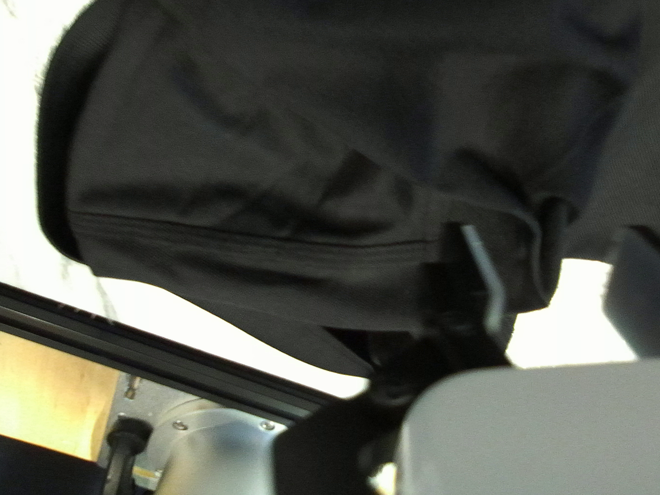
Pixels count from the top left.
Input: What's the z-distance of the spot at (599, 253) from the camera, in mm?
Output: 218mm
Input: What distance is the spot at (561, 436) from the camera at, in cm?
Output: 6.5cm
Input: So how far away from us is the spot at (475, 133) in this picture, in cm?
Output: 17.3cm
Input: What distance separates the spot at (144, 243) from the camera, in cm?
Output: 18.5cm
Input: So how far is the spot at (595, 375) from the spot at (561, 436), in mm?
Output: 14mm
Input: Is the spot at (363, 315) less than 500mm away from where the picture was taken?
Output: Yes
